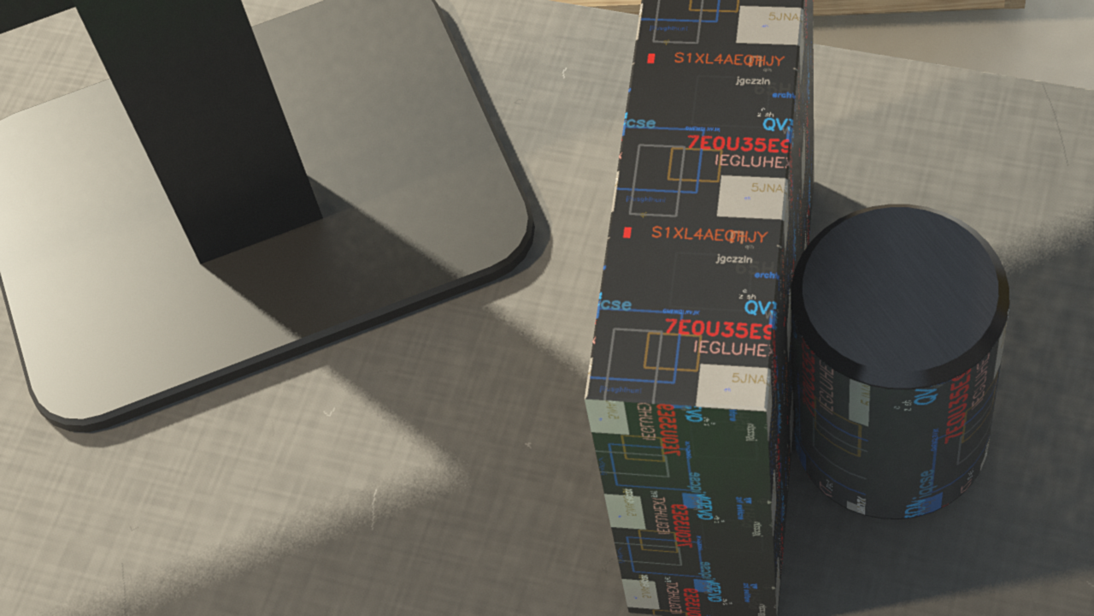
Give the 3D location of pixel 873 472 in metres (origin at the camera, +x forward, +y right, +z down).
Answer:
(0.736, 0.118, 0.059)

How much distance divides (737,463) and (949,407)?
0.313ft

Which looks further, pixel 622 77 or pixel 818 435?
pixel 622 77

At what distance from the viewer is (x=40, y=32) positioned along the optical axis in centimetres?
94.6

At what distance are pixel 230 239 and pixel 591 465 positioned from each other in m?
0.182

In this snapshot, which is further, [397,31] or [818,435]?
[397,31]

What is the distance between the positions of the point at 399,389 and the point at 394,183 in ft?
0.312

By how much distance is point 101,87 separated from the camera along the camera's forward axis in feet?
2.991

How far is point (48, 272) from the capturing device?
0.863 meters

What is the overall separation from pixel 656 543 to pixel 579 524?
83mm

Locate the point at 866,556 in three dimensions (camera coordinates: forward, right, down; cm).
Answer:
(76.4, 12.0, 9.3)

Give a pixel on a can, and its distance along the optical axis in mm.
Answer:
(896, 358), 681 mm

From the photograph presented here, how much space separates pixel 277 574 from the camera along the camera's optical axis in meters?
0.788

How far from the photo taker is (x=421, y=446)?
810mm

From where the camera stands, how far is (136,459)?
2.697 ft

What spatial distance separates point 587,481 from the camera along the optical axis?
79.4 cm

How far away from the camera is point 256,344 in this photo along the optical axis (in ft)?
2.730

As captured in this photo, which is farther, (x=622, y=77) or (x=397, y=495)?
(x=622, y=77)
